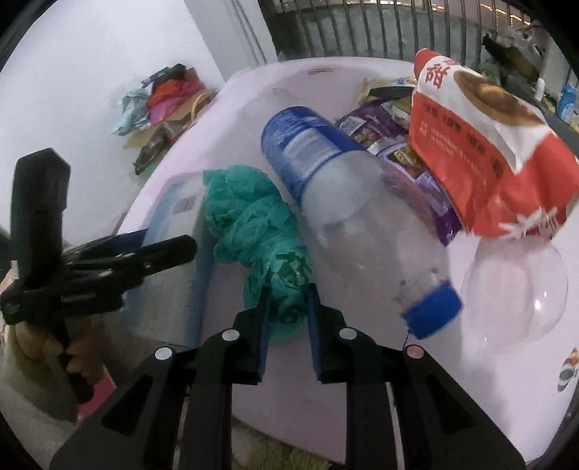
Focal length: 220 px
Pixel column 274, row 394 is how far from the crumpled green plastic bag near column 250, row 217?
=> Close to 116 mm.
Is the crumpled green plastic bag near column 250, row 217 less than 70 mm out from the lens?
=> No.
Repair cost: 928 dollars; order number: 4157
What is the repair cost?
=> The repair cost is 928 dollars.
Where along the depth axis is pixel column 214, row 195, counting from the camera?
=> Roughly 151 mm from the viewpoint.
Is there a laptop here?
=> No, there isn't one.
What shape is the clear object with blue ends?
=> It is roughly cylindrical, like a bottle.
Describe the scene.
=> A black gripper reaches over a pale, cluttered surface holding a crumpled green item, a clear object with blue ends, a purple packet and a red and white packet. Clear containers sit at the left and right. Behind are a white wall, vertical bars and a pile of colorful fabric.
